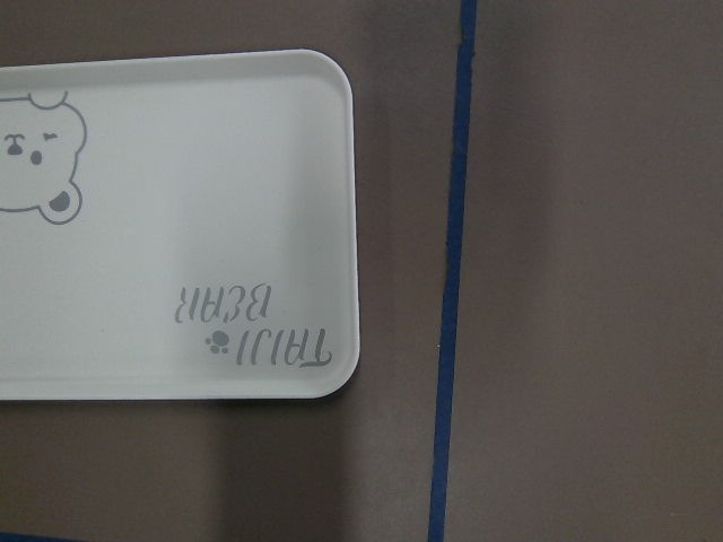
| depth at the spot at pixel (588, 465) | 33.4 cm |
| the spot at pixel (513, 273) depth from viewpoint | 33.5 cm |
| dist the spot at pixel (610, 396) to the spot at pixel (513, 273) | 9.9 cm |
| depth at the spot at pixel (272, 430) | 34.7 cm |
